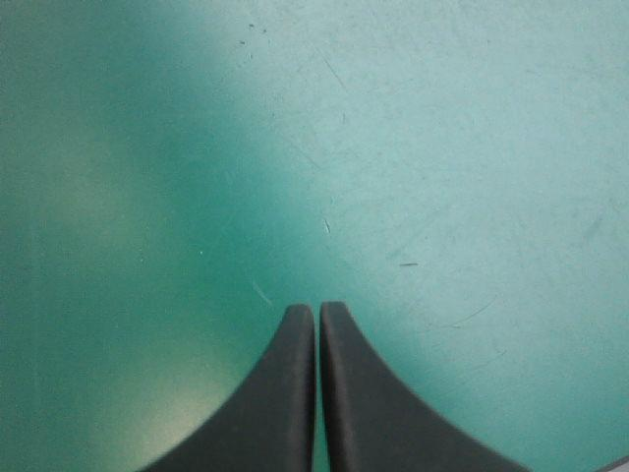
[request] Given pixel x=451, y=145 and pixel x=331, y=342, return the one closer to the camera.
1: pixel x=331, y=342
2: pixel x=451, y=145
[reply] 1
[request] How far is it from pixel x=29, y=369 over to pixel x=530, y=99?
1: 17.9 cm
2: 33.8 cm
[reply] 2
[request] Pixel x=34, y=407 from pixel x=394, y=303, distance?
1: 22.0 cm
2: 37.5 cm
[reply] 1
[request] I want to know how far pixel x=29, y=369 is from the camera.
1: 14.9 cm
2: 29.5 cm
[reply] 2
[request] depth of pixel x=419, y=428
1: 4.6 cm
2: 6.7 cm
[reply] 2
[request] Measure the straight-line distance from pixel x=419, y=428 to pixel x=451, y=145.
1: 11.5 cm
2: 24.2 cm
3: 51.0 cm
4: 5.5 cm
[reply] 2
